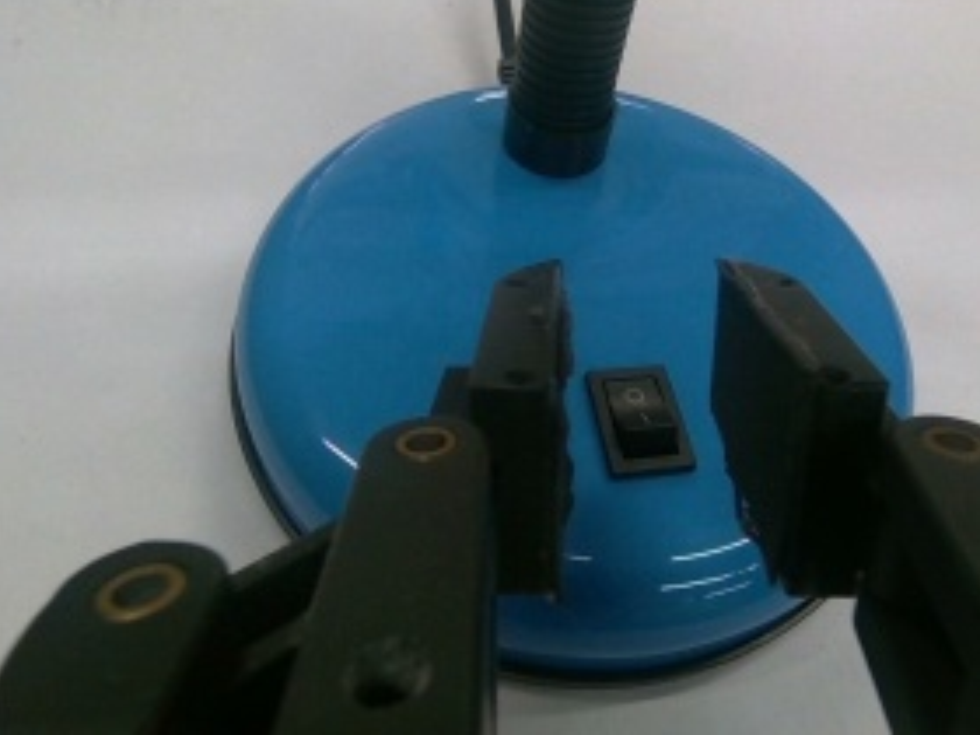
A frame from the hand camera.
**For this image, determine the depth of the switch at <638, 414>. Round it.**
Approx. 5 inches.

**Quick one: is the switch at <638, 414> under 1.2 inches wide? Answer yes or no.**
Yes.

